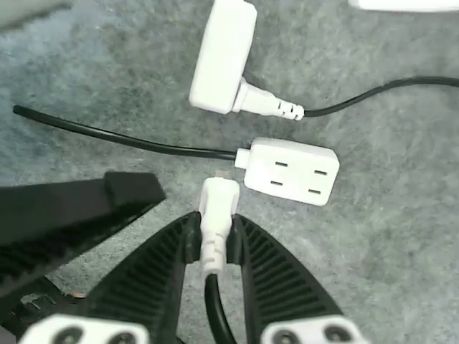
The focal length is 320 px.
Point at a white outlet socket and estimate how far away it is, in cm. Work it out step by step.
Position in the image: (290, 170)
Edge pixels: (235, 159), (335, 179)
Size in the image = √((335 − 235)² + (179 − 159)²) = 102 px
Actual size ≈ 5.8 cm
Distance from the camera = focal length × actual size ÷ size in the image = 320 × 5.8 ÷ 102 = 18.2 cm
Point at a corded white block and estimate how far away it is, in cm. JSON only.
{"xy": [224, 56], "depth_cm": 14.5}
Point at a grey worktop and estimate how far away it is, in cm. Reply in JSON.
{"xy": [401, 236], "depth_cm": 22.0}
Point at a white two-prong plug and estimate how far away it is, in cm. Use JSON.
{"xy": [218, 201], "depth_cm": 12.1}
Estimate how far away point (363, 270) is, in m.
0.235
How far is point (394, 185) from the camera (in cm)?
20.4
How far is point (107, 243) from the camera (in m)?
0.232
